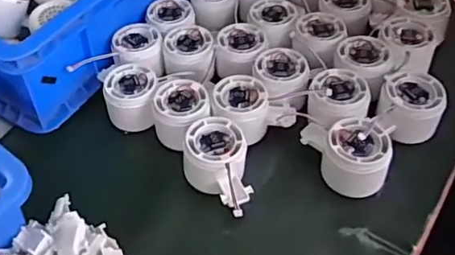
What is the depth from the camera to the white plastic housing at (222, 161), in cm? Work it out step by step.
Opposite edges: (222, 117), (235, 217)
Physical span across the view ≈ 9.5 cm
Span in the image = √((235 - 222)² + (217 - 117)²) = 101 px
Focal length ≈ 540 px
Depth = focal length × physical span / span in the image = 540 × 9.5 / 101 = 50.8 cm
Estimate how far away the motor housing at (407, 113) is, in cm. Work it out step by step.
Opposite edges: (376, 107), (446, 107)
Physical span across the view ≈ 7.0 cm
Span in the image = 446 - 376 = 70 px
Depth = focal length × physical span / span in the image = 540 × 7.0 / 70 = 54.0 cm
